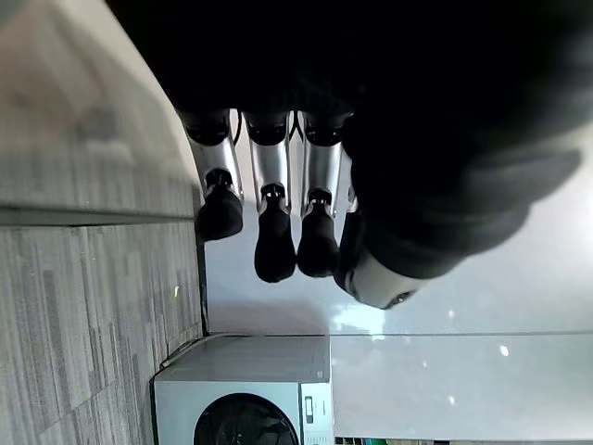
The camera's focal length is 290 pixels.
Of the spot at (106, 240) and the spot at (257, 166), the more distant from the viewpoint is the spot at (106, 240).
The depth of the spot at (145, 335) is 48.3in.
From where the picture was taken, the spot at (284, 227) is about 5.3in away.
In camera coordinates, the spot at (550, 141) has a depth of 1.8in.
